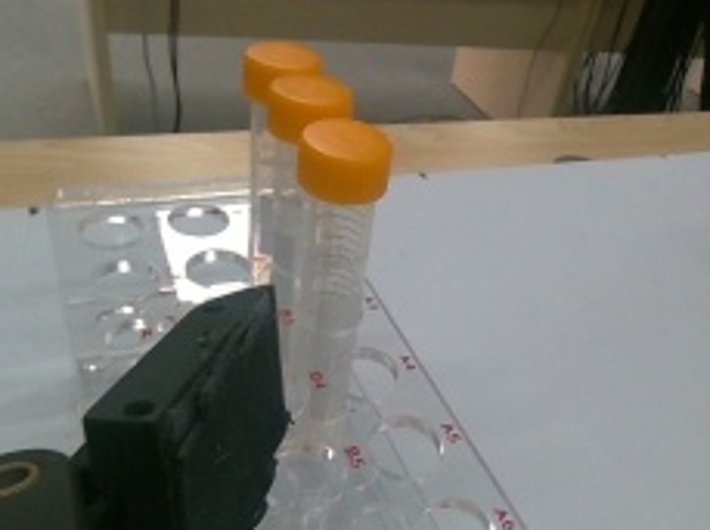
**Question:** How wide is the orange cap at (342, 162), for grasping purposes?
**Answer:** 0.019 metres.

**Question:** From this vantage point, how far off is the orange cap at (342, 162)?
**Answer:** 0.142 metres.

